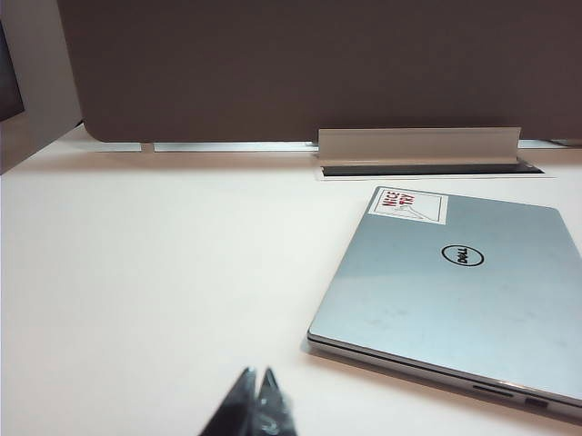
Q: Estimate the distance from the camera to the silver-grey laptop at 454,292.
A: 36.9 cm
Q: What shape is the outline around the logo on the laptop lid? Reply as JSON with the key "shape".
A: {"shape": "oval"}
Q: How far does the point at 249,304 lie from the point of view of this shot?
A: 37.9 cm
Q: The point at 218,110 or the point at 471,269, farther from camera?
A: The point at 218,110
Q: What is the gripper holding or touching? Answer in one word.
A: Nothing
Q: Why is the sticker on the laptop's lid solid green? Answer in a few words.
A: It isn't; it's white with red lettering.
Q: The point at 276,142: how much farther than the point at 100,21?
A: 12.9 cm
